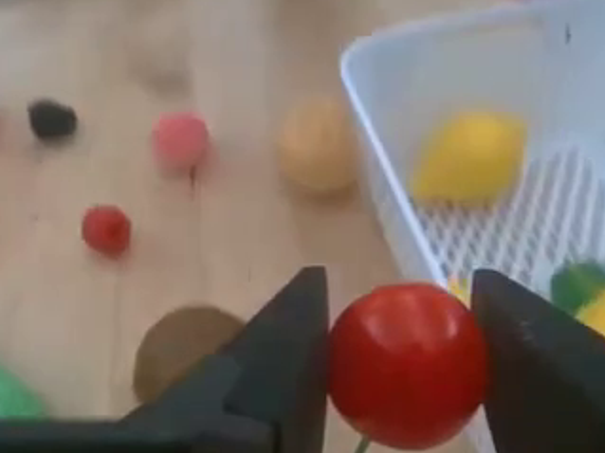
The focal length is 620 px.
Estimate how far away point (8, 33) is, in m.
0.475
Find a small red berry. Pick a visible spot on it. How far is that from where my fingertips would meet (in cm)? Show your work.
Where the fingertips would meet: pixel (399, 310), depth ≈ 10.9 cm
Small red berry: pixel (107, 222), depth ≈ 30.8 cm
Forward = object depth - fingertip depth = 30.8 - 10.9 = 19.9 cm
Right of the fingertips ≈ -12.7 cm
Down from the fingertips ≈ -1.0 cm
Distance = √(forward² + right² + down²) = √(19.9² + (-12.7)² + (-1.0)²) = 23.6 cm
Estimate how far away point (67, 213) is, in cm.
34.0
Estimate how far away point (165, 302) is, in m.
0.295
